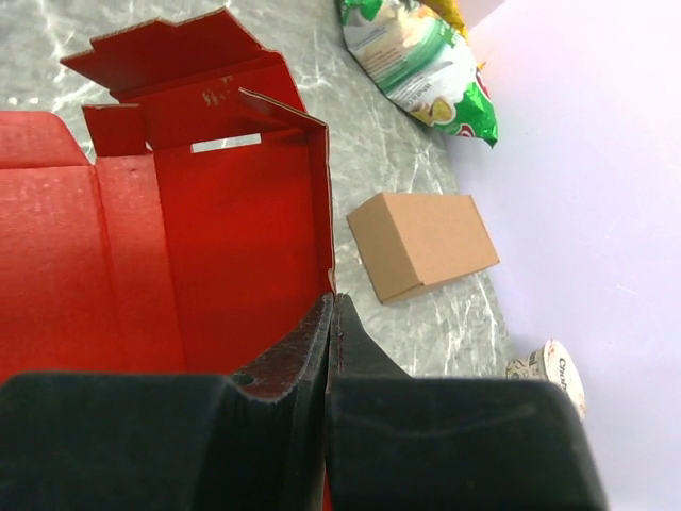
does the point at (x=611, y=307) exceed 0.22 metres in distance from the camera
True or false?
true
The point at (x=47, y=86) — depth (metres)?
0.262 metres
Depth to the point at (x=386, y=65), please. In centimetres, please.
53.7 centimetres
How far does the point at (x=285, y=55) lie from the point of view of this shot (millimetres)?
456 millimetres
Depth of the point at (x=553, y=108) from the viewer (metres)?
0.580 metres
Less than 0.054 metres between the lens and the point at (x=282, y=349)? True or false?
false
